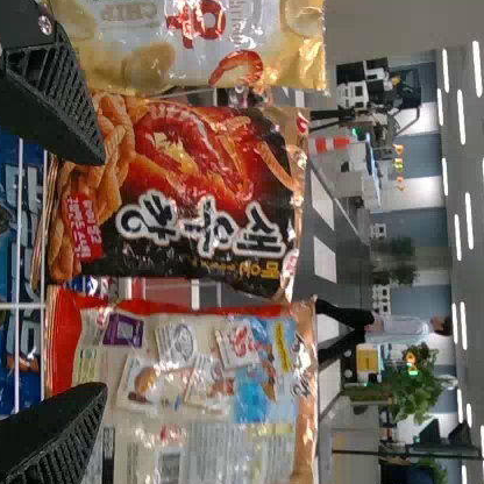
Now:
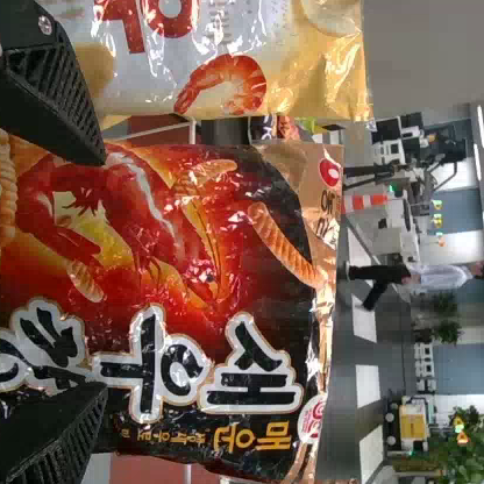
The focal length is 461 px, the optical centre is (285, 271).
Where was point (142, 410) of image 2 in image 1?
[204, 250]
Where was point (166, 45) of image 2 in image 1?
[206, 44]
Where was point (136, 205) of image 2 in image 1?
[198, 141]
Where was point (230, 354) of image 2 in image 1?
[248, 223]
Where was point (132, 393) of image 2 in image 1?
[199, 241]
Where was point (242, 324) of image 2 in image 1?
[254, 207]
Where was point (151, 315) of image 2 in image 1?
[208, 200]
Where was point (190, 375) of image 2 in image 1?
[228, 233]
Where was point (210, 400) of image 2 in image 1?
[238, 247]
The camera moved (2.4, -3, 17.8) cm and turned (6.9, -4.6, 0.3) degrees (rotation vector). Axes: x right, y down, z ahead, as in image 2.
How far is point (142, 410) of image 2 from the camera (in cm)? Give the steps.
Same point in image 1: (204, 250)
Lens distortion: small
Corrected for the turn = (204, 250) rotated by (-6.9, 4.6, -0.3) degrees = (242, 306)
Shift in y = 306 - 410 = -104 px
Pixels from centre = 306 - 271 = 35 px
Depth = (focal length * move down - pixels from centre * move ahead) / shift = (461 * (-3) - 35 * 17.8) / (-104) = (-1383 - 623) / (-104) = -2006 / (-104) = 19.3 cm
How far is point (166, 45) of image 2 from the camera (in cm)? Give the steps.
Same point in image 1: (206, 44)
Lens distortion: small
Corrected for the turn = (206, 44) rotated by (-6.9, 4.6, -0.3) degrees = (246, 112)
Shift in x = 246 - 166 = 80 px
Pixels from centre = 246 - 285 = -39 px
Depth = (focal length * move right - pixels from centre * move ahead) / shift = (461 * 2.4 - (-39) * 17.8) / 80 = (1106.4 - (-694.2)) / 80 = 1800.6 / 80 = 22.5 cm
